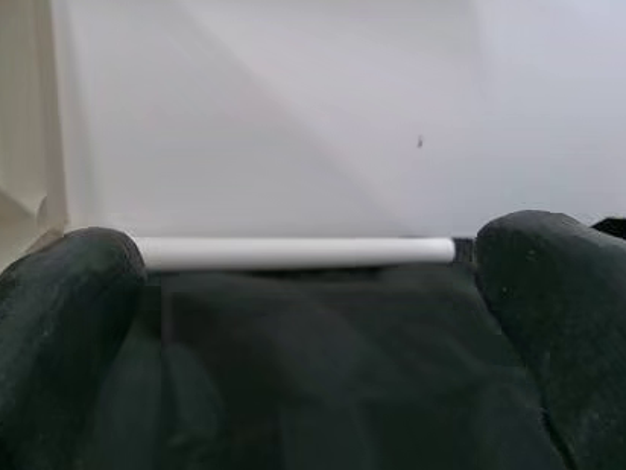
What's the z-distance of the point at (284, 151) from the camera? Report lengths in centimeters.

59

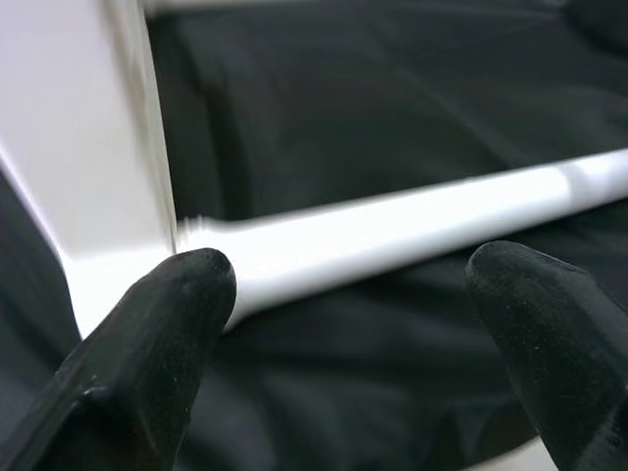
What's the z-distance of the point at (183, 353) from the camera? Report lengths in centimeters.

7

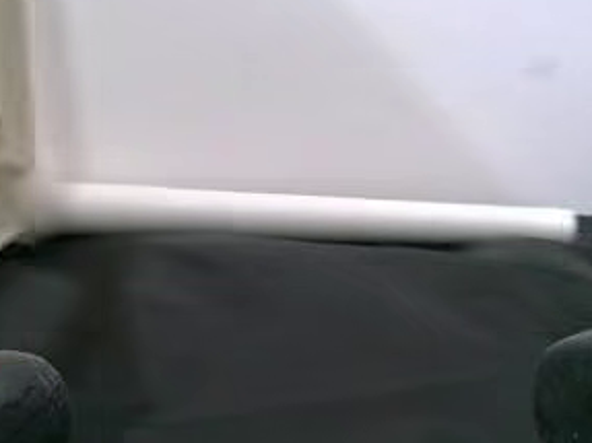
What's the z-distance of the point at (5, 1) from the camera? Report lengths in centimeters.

46

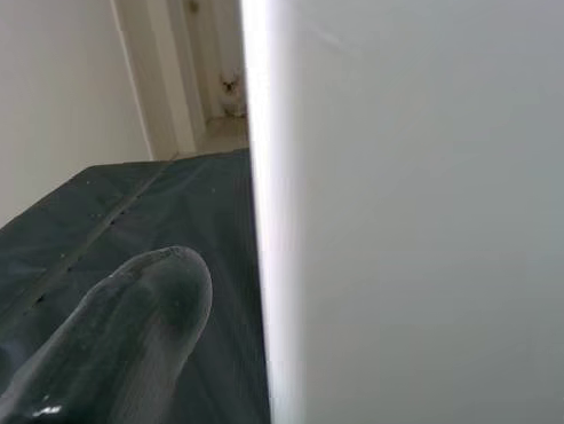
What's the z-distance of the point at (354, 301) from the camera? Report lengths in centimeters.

6

